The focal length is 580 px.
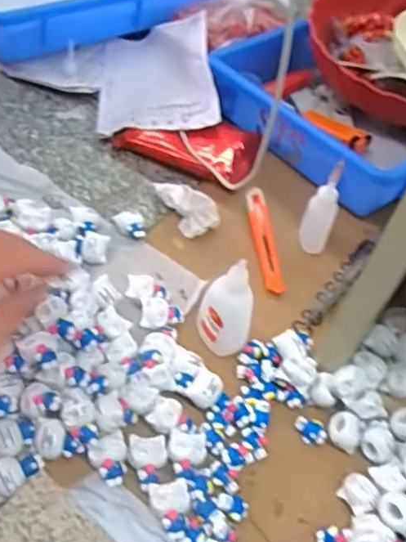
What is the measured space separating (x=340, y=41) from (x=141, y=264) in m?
0.37

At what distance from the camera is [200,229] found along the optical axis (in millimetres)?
518

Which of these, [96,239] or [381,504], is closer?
[381,504]

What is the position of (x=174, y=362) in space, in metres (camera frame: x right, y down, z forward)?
(-0.021, 0.067, 0.424)

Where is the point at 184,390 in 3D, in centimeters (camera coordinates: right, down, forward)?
(-1.4, 8.6, 41.5)

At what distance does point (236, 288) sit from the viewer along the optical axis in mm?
415

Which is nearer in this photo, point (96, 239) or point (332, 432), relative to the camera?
point (332, 432)

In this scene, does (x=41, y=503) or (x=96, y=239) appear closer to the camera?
(x=41, y=503)

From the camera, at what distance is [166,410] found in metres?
0.40

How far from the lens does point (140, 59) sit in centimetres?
67.2

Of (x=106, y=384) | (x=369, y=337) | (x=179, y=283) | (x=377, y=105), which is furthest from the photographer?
(x=377, y=105)

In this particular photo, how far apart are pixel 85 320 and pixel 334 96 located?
0.42m

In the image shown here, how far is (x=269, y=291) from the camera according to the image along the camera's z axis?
19.69 inches

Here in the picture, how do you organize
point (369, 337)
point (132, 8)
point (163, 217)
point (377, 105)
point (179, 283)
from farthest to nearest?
point (132, 8), point (377, 105), point (163, 217), point (179, 283), point (369, 337)

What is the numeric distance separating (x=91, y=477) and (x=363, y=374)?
8.06 inches

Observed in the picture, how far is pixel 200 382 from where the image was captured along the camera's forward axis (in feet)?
1.36

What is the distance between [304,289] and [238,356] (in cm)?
10.1

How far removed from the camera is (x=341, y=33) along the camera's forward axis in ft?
2.24

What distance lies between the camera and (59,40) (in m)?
0.65

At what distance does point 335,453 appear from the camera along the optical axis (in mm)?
414

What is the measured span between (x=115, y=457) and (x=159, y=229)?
0.22 meters

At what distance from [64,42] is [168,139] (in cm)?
18.5

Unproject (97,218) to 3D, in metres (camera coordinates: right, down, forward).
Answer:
(-0.096, -0.047, 0.521)
